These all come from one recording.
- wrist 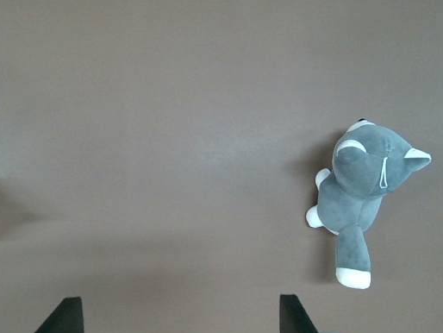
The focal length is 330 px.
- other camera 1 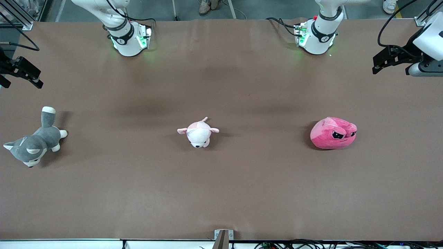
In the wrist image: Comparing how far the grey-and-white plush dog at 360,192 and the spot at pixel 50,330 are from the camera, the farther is the grey-and-white plush dog at 360,192.
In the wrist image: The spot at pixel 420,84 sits 67.2 cm from the camera.
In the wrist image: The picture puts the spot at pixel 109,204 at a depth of 61.6 cm.
